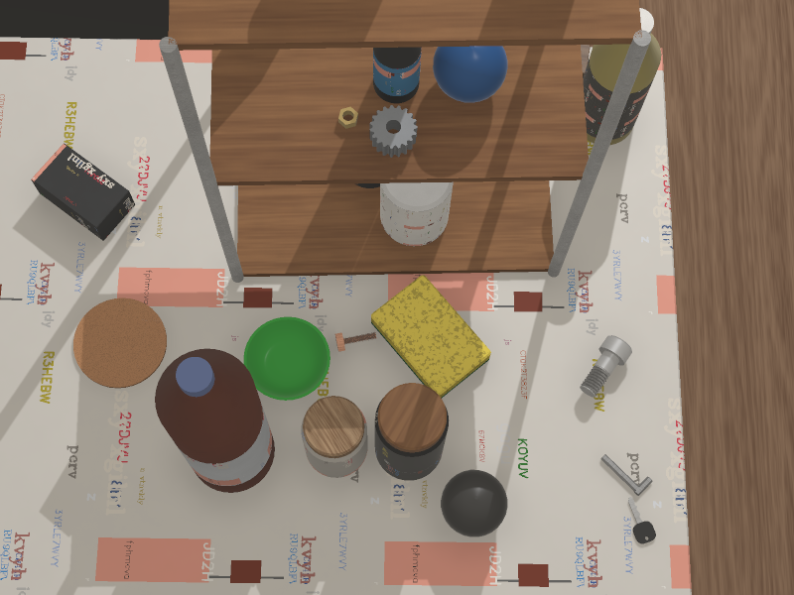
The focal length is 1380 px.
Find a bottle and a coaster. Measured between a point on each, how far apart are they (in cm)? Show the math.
Bottle: pixel (215, 418), depth ≈ 116.4 cm
Coaster: pixel (120, 342), depth ≈ 144.9 cm
Offset in the image plane ≈ 14.9 cm
Depth offset = 144.9 - 116.4 = 28.5 cm
Straight-line distance = √(offset in the image plane² + depth offset²) = √(14.9² + 28.5²) = 32.2 cm
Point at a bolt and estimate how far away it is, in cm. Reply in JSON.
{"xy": [351, 339], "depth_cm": 144.4}
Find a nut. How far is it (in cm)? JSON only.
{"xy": [347, 112], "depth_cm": 124.3}
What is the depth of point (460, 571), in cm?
138.5
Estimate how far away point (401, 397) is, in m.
1.286
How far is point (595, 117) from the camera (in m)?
1.476
